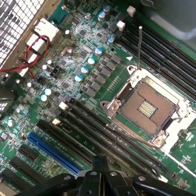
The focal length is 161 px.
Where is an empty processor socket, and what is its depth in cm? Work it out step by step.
Pixel: (148, 108)
Opposite edges: (128, 95), (166, 122)
Span in pixels = sqrt((166 - 128)^2 + (122 - 95)^2) = 47 px
Physical span: about 5.8 cm
Distance from the camera = focal length * physical span / span in pixels = 161 * 5.8 / 47 = 19.9 cm
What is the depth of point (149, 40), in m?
0.20
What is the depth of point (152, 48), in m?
0.20
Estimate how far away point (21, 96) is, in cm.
21.0
